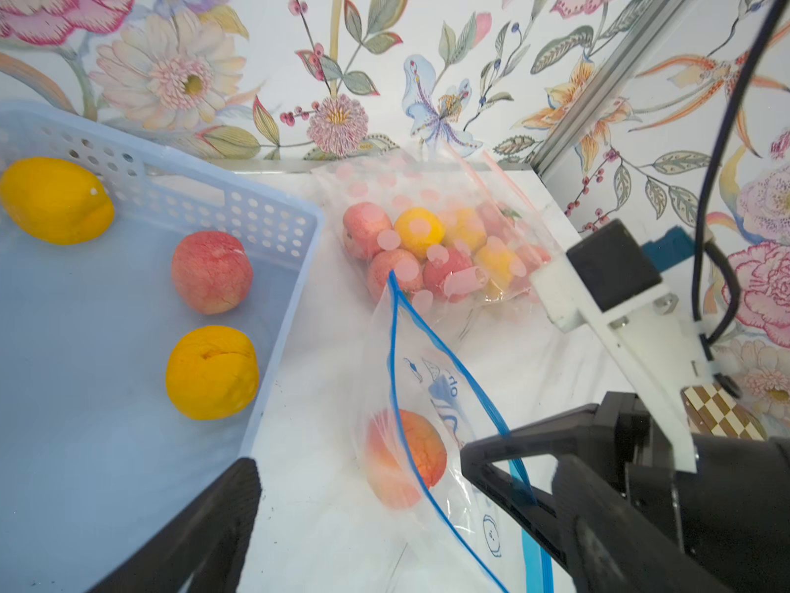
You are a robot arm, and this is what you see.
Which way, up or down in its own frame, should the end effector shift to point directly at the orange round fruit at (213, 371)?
down
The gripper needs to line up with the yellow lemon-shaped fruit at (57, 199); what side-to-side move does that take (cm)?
left by 27
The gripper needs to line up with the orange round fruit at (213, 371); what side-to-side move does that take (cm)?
left by 14
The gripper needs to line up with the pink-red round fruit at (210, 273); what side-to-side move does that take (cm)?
left by 16
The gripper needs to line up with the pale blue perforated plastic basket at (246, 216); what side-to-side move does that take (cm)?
left by 16
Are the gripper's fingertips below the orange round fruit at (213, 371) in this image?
yes
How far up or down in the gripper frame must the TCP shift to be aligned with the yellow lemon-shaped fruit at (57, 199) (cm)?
up by 3
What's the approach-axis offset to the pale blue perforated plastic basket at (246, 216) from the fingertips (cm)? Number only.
25
